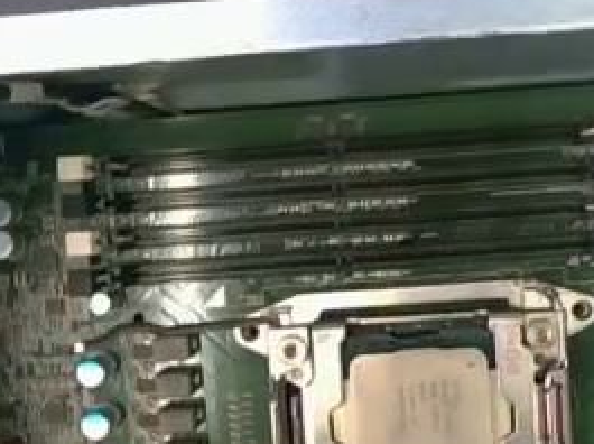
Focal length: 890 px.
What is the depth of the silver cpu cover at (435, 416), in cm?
24.9
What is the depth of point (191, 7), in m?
0.102
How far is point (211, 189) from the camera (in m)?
0.251
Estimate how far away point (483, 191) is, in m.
0.249
